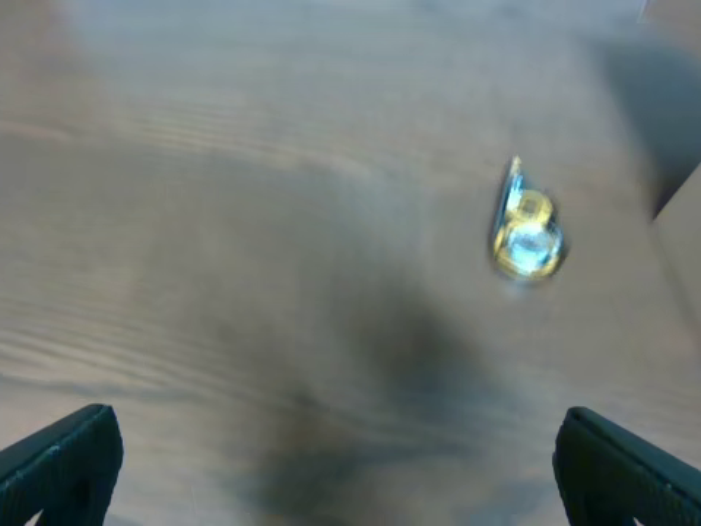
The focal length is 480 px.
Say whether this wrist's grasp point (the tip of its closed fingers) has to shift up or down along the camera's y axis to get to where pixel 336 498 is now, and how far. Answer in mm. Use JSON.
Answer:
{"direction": "down", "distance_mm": 80}

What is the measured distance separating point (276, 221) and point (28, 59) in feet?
1.036

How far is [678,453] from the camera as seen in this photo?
0.241m

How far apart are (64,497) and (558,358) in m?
0.252

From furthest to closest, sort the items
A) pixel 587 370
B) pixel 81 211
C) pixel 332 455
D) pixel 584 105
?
pixel 584 105
pixel 81 211
pixel 587 370
pixel 332 455

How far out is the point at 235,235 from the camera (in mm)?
314

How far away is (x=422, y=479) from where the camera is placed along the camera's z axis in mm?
232

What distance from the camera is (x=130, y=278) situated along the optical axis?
29.4 cm

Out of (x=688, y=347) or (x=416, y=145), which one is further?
(x=416, y=145)

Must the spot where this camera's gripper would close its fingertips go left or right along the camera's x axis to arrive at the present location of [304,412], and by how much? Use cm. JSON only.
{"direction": "left", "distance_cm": 2.0}

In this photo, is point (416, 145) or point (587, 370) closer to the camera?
point (587, 370)

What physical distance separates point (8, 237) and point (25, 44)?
244 mm

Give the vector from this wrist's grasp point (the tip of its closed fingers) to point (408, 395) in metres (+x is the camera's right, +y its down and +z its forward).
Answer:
(0.035, 0.037, 0.161)

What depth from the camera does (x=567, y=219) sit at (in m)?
0.324

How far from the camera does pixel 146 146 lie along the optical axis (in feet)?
1.184

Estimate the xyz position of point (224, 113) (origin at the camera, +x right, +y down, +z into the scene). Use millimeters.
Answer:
(-104, -122, 384)

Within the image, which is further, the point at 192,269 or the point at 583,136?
the point at 583,136

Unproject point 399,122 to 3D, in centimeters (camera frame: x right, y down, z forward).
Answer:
(3.8, -11.2, 37.8)

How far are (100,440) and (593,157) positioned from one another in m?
0.371

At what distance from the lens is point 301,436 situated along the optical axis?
0.243m

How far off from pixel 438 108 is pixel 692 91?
0.216 meters

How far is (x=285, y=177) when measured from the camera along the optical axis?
13.51 inches

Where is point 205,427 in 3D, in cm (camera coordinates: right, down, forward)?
(-7.6, 8.6, 24.5)

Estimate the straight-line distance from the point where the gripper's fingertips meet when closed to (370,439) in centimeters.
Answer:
15.9

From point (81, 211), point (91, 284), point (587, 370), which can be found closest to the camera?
point (587, 370)

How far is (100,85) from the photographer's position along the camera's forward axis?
405 millimetres

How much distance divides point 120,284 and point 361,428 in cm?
17.3
